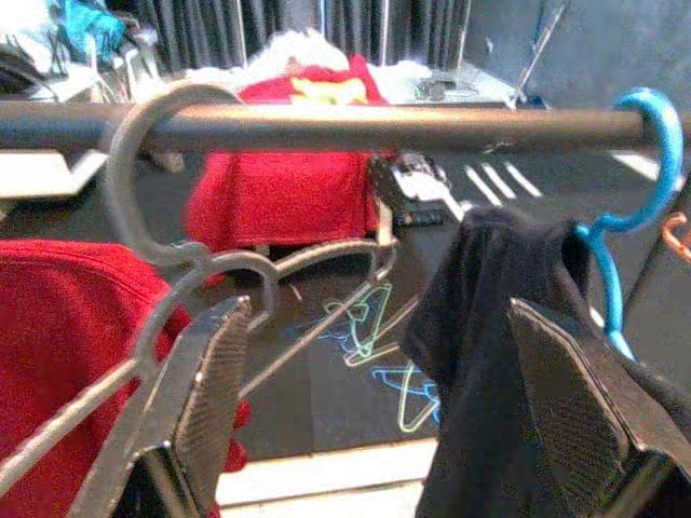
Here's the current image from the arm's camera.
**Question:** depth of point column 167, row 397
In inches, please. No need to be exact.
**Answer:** Approximately 3 inches.

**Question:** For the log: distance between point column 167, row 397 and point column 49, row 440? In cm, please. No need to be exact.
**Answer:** Approximately 20 centimeters.

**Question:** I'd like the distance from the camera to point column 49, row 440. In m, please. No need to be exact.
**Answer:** Approximately 0.22 meters.

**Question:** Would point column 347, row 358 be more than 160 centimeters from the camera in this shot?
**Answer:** No.

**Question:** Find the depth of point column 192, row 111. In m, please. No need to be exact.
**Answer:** Approximately 0.15 meters.

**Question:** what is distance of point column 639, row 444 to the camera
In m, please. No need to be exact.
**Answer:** Approximately 0.06 meters.

